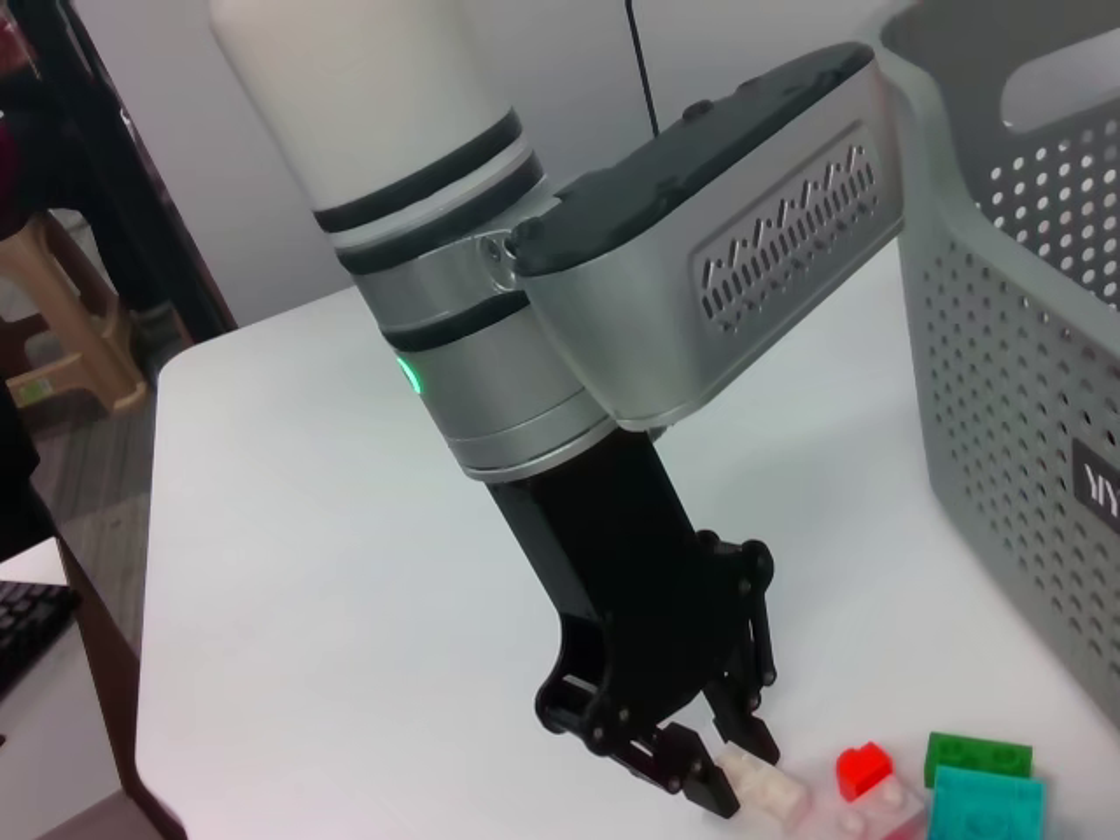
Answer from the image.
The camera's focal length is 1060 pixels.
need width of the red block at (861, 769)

18 millimeters

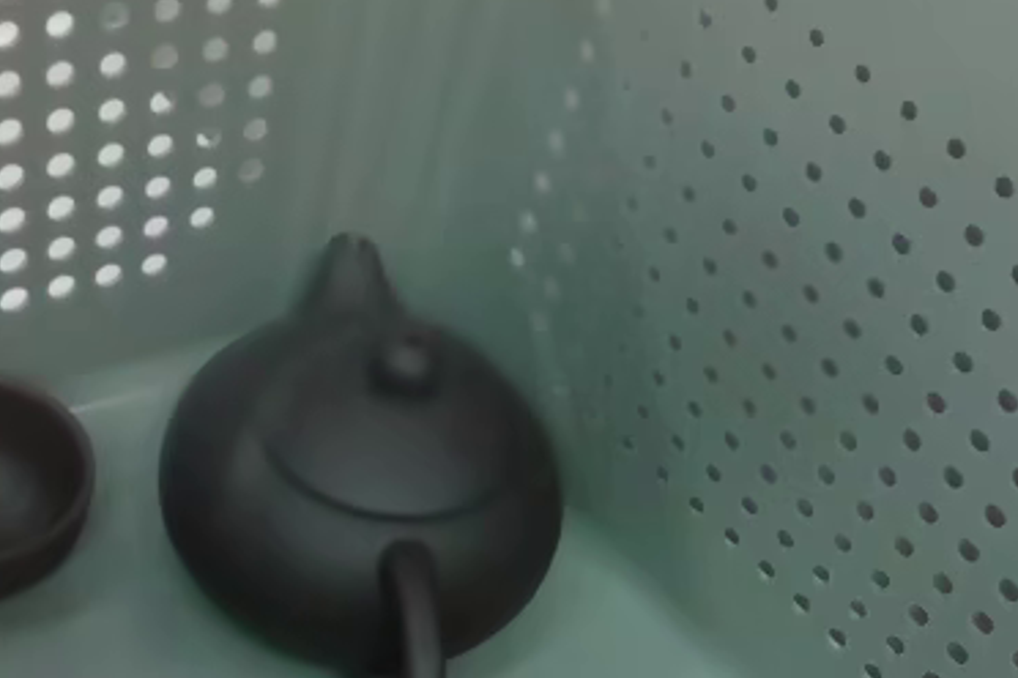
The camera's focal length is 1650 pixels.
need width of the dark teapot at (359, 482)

82 millimeters

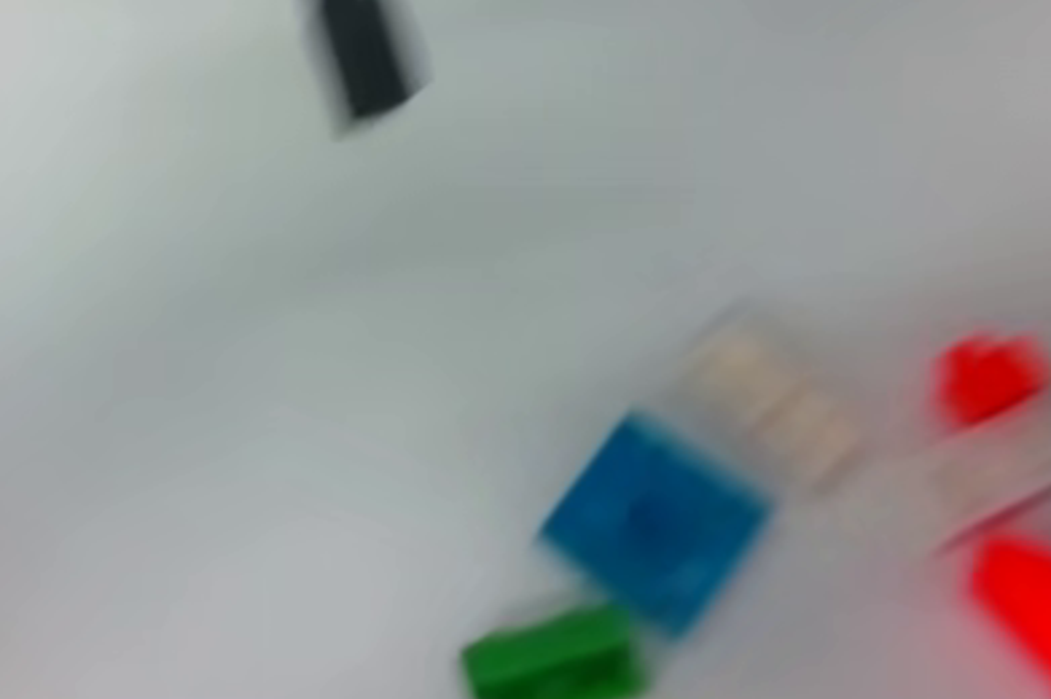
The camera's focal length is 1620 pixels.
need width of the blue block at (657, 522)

32 millimeters

